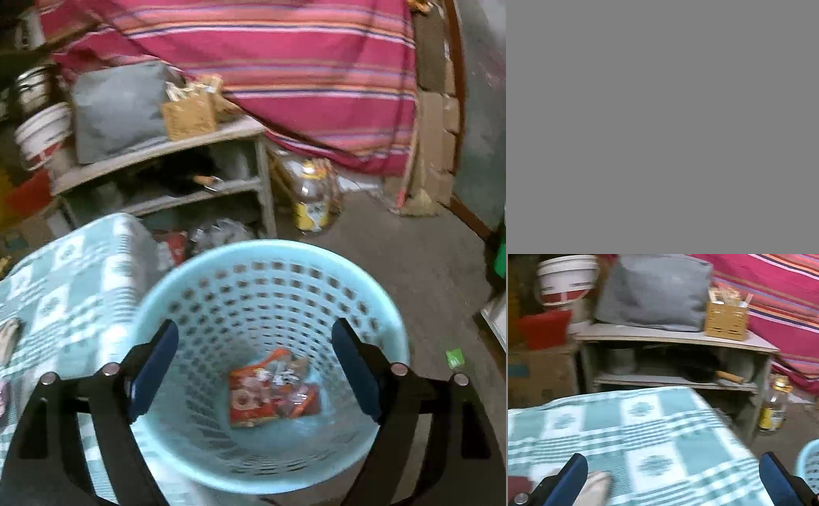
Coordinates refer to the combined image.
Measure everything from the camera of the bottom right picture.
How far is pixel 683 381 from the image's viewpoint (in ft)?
2.841

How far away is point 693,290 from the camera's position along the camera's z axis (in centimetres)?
74.8

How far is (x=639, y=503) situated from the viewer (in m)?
0.232

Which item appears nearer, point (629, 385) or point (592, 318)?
point (629, 385)

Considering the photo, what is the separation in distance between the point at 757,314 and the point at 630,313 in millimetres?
666

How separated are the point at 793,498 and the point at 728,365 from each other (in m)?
0.901

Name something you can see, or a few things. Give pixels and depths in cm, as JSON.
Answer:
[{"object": "grey low shelf", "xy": [679, 338], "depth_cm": 73.3}, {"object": "green checked cloth", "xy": [672, 425], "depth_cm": 38.5}, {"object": "beige wrapper", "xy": [592, 499], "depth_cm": 21.5}, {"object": "grey cushion", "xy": [655, 285], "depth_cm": 75.0}, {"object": "wooden box", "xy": [725, 319], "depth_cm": 74.2}]

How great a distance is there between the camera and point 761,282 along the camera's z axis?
950 millimetres

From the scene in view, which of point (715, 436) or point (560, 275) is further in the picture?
point (560, 275)

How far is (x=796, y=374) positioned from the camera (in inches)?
47.15

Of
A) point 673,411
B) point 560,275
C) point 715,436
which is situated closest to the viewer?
point 715,436

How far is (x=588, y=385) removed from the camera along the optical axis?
0.822 metres

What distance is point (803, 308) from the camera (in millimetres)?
996

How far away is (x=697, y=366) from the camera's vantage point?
2.818 feet

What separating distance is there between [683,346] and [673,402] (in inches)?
24.27

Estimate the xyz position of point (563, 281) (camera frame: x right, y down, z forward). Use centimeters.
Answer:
(-44.1, -44.2, 78.0)

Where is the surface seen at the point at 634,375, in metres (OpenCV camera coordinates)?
(-0.123, -0.019, 0.900)

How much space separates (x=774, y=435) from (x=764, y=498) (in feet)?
3.357
